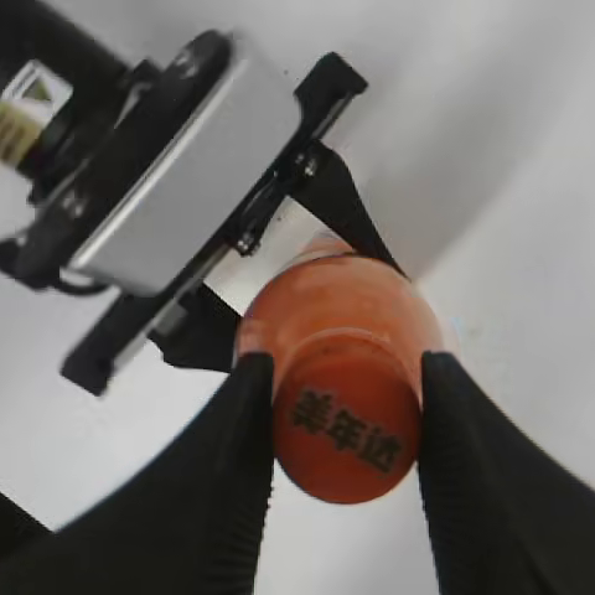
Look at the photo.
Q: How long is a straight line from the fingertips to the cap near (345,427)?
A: About 9 mm
